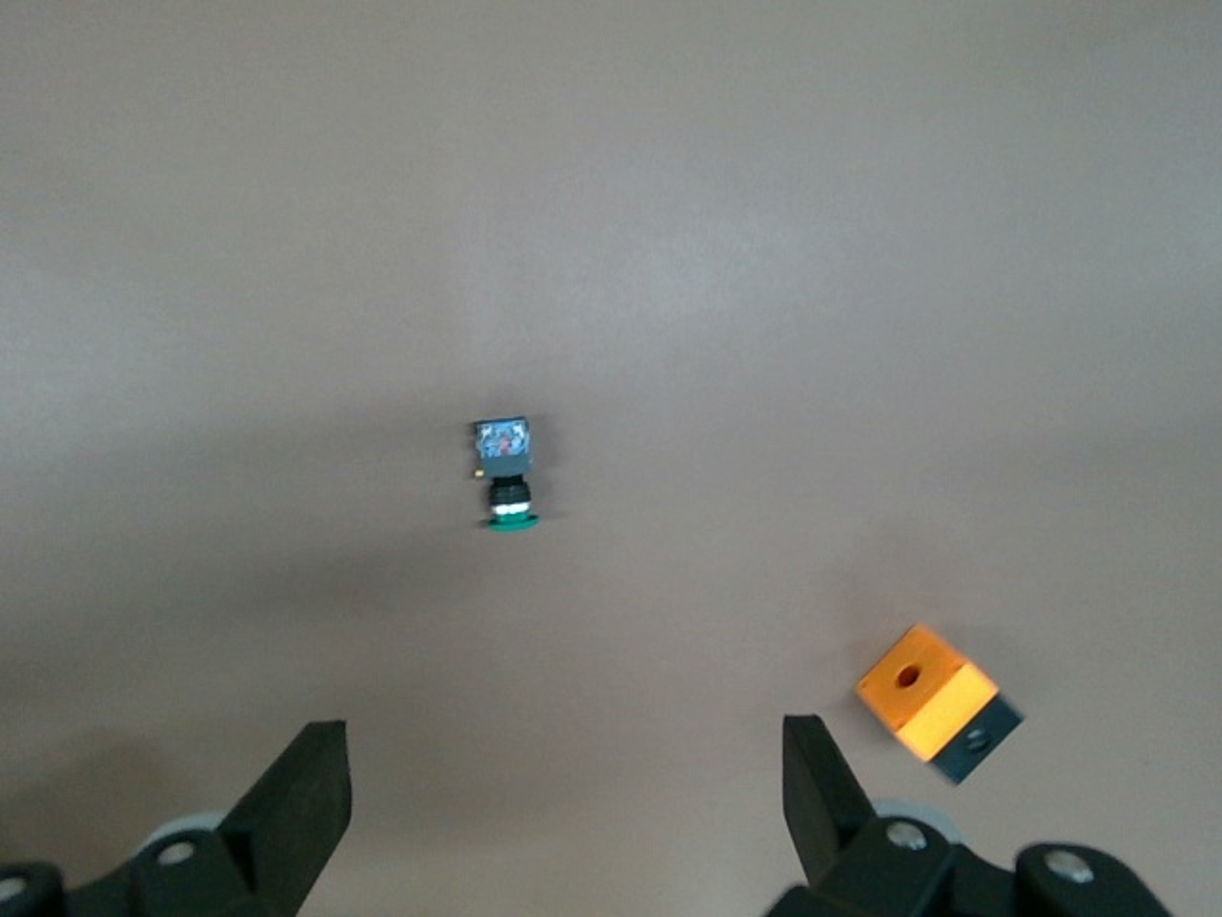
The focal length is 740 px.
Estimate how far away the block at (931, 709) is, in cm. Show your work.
Real size ≈ 7.2 cm
Opposite edges: (902, 740), (973, 665)
Size in the image = √((973 − 902)² + (740 − 665)²) = 103 px
Distance from the camera = focal length × real size ÷ size in the image = 740 × 7.2 ÷ 103 = 51.7 cm
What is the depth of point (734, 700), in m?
0.58
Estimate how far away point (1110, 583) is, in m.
0.59
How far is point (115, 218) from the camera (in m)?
0.49
